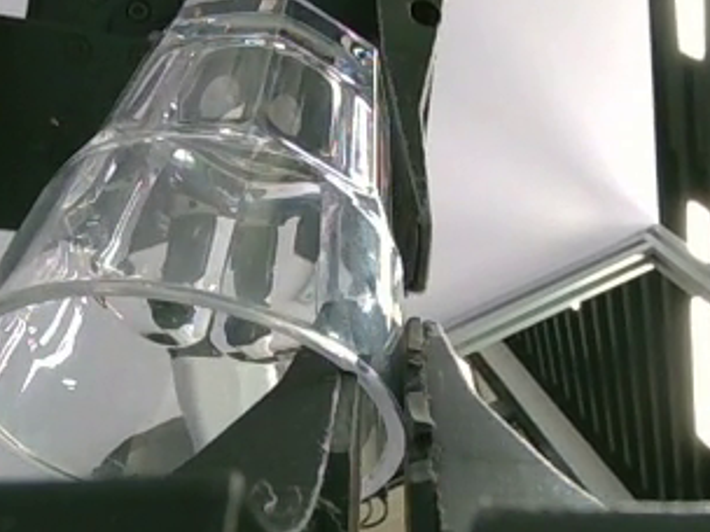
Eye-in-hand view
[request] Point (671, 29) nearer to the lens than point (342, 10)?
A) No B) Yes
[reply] A
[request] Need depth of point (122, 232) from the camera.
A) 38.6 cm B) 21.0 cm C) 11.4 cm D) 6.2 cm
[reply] C
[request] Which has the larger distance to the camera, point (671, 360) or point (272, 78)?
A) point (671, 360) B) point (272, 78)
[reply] A
